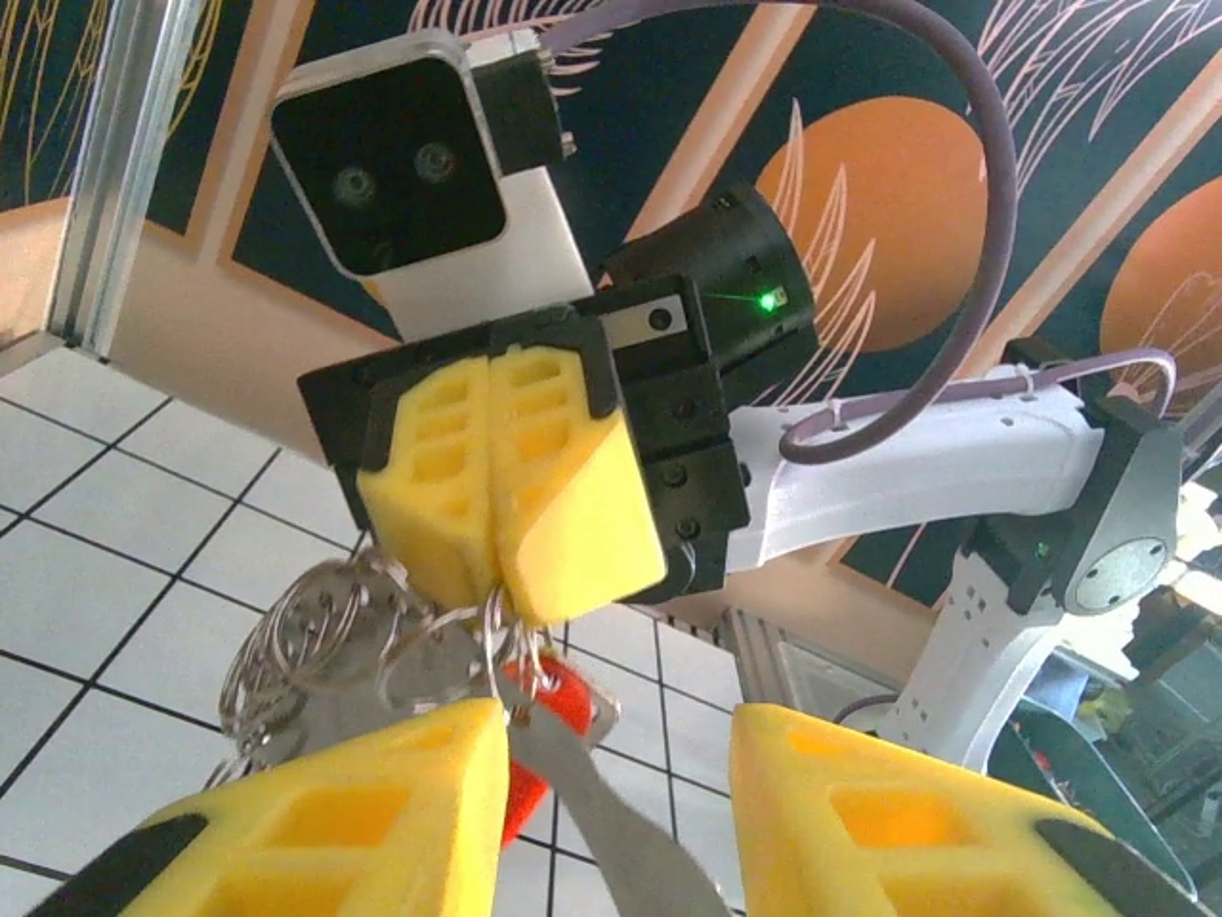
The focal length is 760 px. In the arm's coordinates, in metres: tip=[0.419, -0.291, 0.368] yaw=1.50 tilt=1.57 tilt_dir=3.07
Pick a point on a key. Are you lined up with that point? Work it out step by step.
Key: at (608, 826)
Where the gripper would land if lowered vertically: below the image
Error right in the image ≈ 0.010 m
Error up in the image ≈ 0.006 m
Image right, in the arm's axes = (cos(yaw), sin(yaw)) = (cos(1.50), sin(1.50)) = (0.071, 0.997)
Image up, in the arm's axes = (-sin(yaw), cos(yaw)) = (-0.997, 0.071)
Move = error right * image right + error up * image up = 0.010 * (0.071, 0.997) + 0.006 * (-0.997, 0.071) = (-0.005, 0.010) m
Target = tip + move = (0.419, -0.291) + (-0.005, 0.010) = (0.414, -0.281) m
Distance to move = sqrt((-0.005)^2 + 0.010^2) = 0.011 m
Lined up (within 0.02 m)? 0.011 < 0.02, so yes
